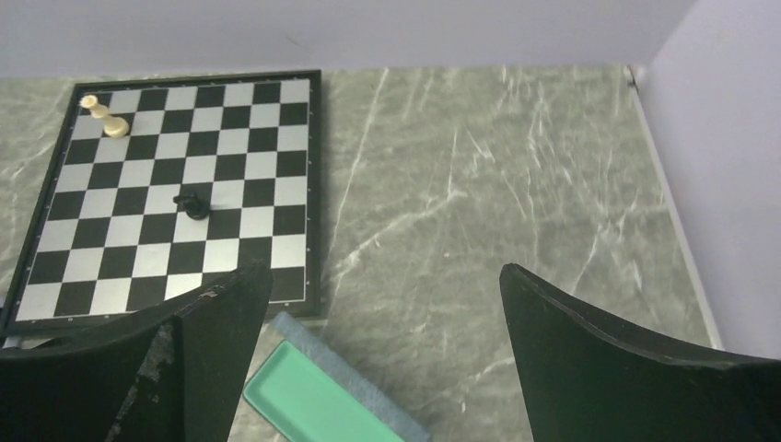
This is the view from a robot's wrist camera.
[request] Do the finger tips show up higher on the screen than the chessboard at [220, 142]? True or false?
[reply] False.
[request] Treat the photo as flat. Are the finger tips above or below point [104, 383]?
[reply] Above.
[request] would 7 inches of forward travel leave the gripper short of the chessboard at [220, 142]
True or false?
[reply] True.
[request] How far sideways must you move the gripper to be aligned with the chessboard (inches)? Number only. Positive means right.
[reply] -8.1
